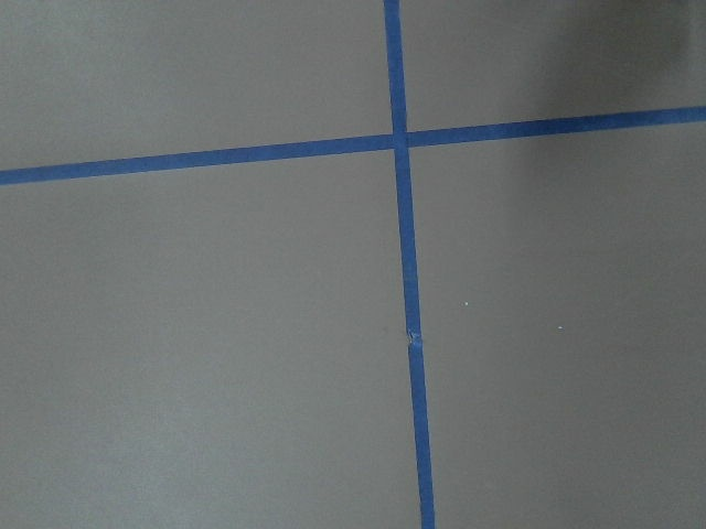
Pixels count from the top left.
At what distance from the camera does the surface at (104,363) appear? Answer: Looks like 372 mm.
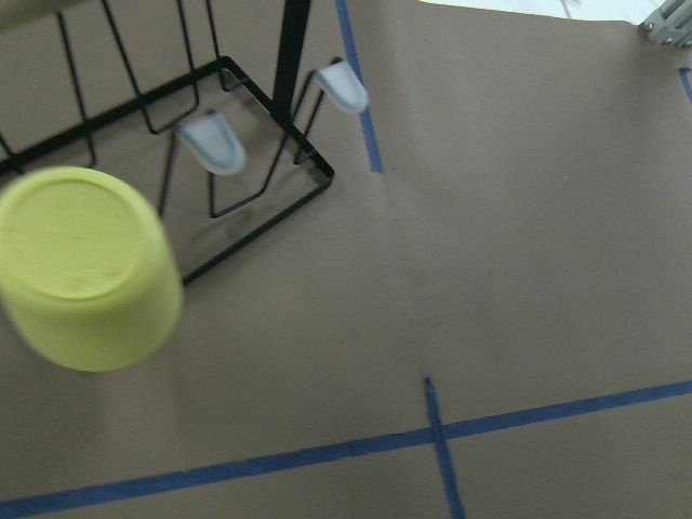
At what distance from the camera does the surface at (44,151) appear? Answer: Looks like 358 mm.
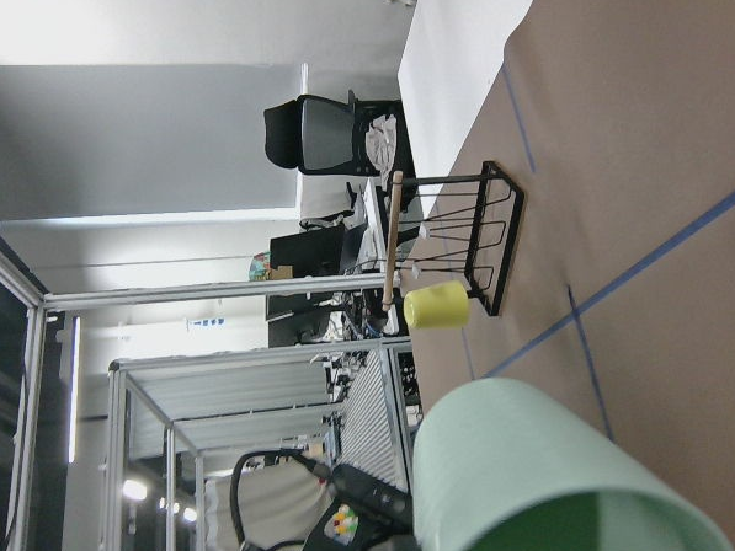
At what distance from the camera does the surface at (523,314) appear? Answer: Looks like 851 mm.
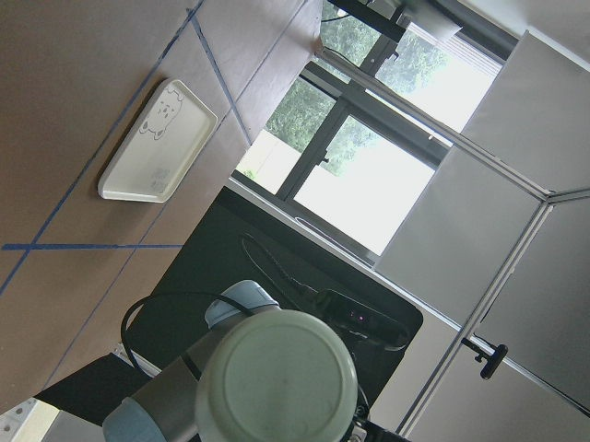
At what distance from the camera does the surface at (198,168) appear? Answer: Looks like 1056 mm.
